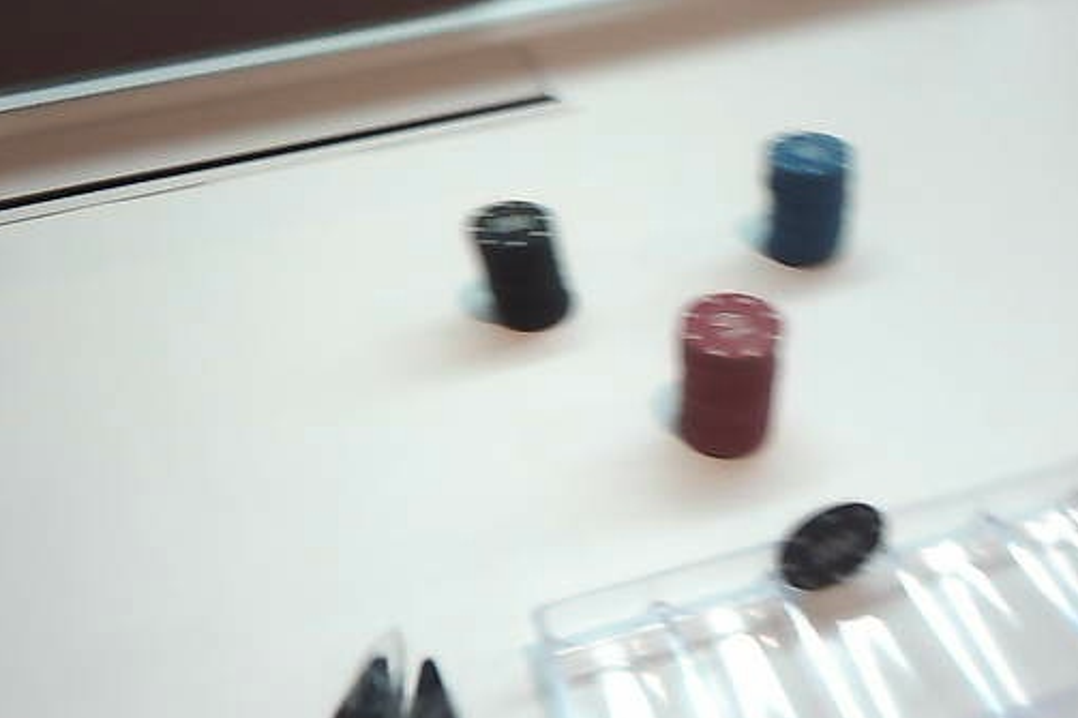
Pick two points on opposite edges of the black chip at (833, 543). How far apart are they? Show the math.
True span ≈ 3.7 cm
Edges: (780, 571), (881, 520)
Span in the image = √((881 − 780)² + (571 − 520)²) = 113 px
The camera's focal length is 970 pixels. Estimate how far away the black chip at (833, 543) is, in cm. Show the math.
Distance from the camera = focal length × true span / span in the image = 970 × 3.7 / 113 = 31.8 cm
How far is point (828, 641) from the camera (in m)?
0.319
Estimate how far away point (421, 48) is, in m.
0.714
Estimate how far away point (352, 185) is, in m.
0.571
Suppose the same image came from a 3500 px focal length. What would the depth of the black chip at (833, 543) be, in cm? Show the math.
Distance from the camera = focal length × true span / span in the image = 3500 × 3.7 / 113 = 114.6 cm
